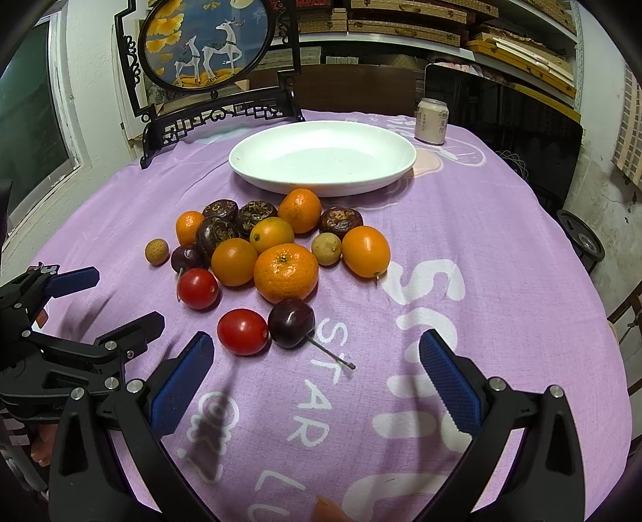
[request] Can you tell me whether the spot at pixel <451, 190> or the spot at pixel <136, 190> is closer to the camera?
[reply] spot at pixel <451, 190>
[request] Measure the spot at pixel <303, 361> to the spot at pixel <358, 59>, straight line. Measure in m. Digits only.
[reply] 1.289
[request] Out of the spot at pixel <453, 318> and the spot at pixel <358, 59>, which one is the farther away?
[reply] spot at pixel <358, 59>
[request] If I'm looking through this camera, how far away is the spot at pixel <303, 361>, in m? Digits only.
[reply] 0.144
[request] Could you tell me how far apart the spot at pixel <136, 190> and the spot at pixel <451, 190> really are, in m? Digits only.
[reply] 0.494
